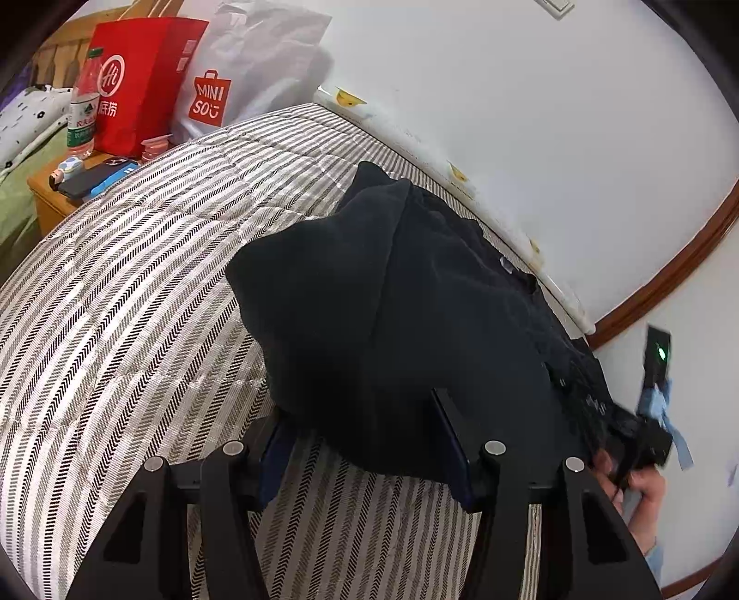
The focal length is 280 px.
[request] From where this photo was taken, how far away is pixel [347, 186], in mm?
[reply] 261 mm
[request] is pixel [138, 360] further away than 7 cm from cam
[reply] Yes
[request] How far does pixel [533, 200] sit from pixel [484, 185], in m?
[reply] 0.122 m
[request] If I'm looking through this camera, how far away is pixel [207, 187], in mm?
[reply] 157 mm
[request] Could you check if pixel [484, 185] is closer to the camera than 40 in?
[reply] Yes
